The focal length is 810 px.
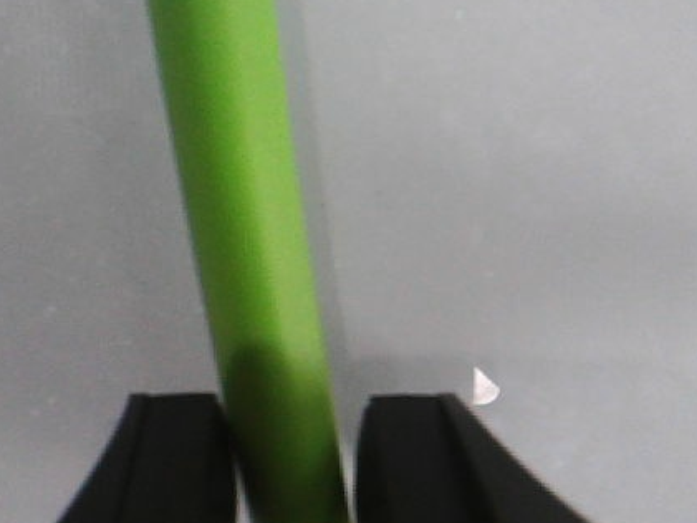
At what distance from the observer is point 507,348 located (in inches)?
5.36

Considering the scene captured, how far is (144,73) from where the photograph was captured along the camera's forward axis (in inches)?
4.70

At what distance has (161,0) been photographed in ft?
0.287

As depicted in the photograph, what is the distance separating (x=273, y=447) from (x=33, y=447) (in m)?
0.054

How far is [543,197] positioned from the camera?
12.9 centimetres

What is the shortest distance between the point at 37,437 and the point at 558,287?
9.0cm

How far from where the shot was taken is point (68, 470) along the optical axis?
13.8cm

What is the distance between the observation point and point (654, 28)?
0.122m

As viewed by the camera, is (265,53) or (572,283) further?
(572,283)

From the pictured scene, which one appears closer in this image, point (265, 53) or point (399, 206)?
point (265, 53)

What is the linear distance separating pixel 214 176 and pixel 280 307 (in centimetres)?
1.8

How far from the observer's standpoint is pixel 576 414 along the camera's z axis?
14.1 centimetres

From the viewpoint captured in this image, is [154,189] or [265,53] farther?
[154,189]

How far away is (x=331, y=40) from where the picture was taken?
4.68 inches

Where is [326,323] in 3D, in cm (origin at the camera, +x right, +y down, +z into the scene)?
(-0.4, 1.0, 13.3)

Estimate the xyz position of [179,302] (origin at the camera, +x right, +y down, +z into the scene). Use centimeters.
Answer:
(-2.7, 0.7, 13.1)

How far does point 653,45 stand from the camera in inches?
4.83

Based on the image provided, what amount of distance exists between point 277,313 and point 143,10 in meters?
0.051

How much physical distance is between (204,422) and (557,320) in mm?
63

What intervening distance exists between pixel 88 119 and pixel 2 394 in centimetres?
4.9

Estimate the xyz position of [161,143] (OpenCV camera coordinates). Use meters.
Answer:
(-0.029, -0.018, 0.123)
